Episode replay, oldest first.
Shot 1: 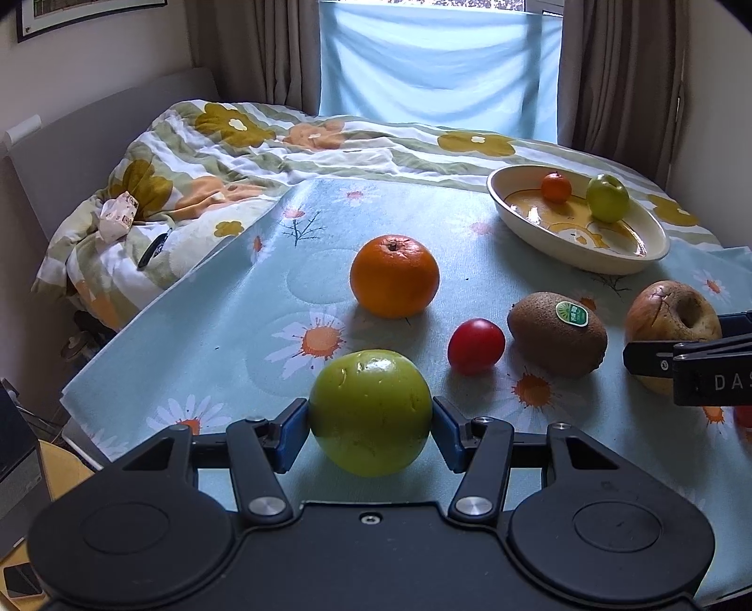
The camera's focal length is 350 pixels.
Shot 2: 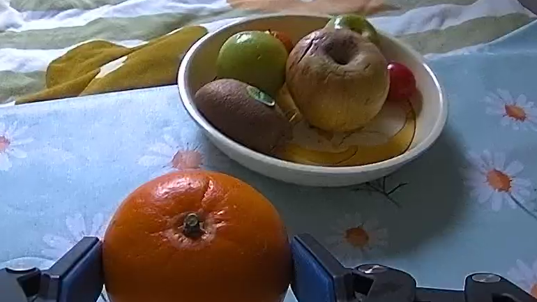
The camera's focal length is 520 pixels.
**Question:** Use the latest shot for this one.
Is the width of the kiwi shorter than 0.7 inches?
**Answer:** Nope

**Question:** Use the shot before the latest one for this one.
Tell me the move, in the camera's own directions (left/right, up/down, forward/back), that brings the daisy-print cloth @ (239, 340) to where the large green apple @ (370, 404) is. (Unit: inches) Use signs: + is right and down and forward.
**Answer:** [3.4, 0.7, -3.9]

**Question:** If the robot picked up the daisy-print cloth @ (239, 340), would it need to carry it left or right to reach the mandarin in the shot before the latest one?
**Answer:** right

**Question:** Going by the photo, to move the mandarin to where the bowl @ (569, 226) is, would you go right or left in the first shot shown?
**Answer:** right

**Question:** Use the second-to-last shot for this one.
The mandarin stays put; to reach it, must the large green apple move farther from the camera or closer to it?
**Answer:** farther

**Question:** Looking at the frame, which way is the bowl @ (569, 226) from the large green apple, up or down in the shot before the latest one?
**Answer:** up

